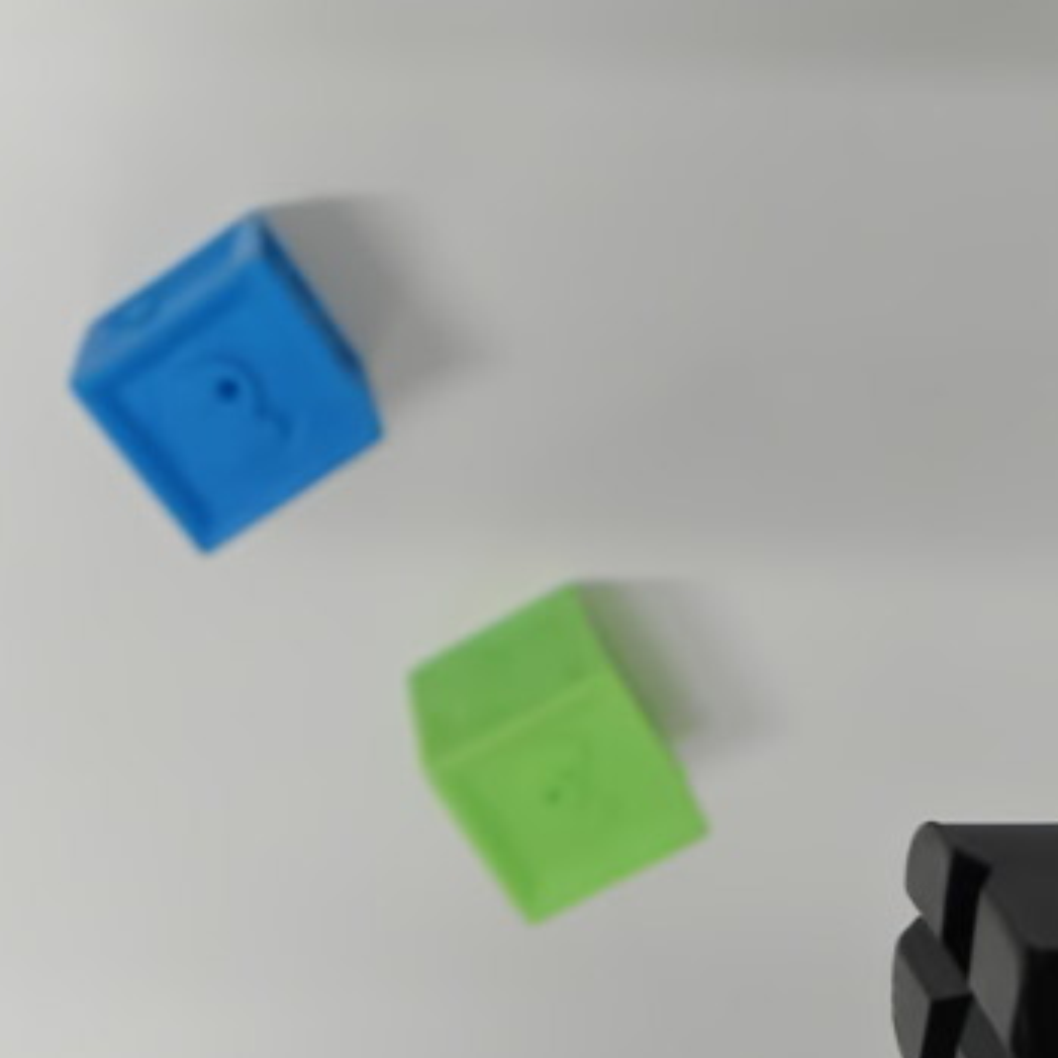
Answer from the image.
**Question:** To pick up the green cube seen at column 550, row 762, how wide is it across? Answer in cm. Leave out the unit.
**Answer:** 5.4

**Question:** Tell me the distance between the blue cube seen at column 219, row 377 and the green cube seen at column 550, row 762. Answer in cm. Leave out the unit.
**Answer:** 13.0

